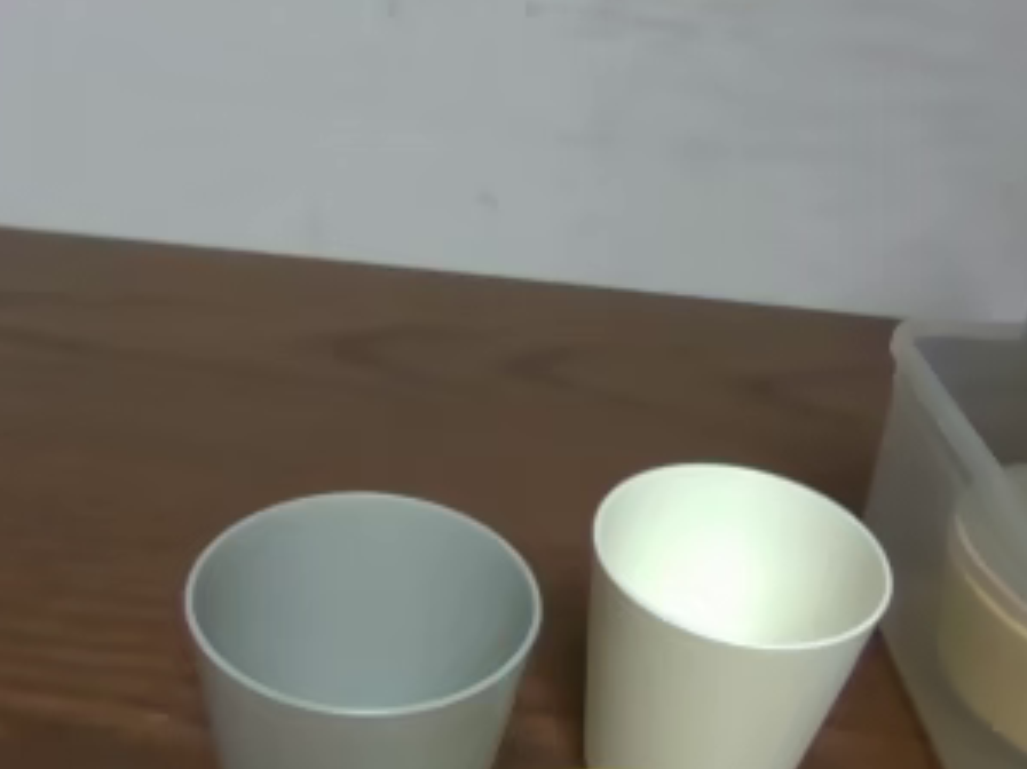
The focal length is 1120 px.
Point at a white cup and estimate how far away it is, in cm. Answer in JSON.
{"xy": [740, 578], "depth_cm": 32.2}
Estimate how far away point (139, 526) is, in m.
0.391
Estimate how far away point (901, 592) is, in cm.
37.0
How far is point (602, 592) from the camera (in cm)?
27.5
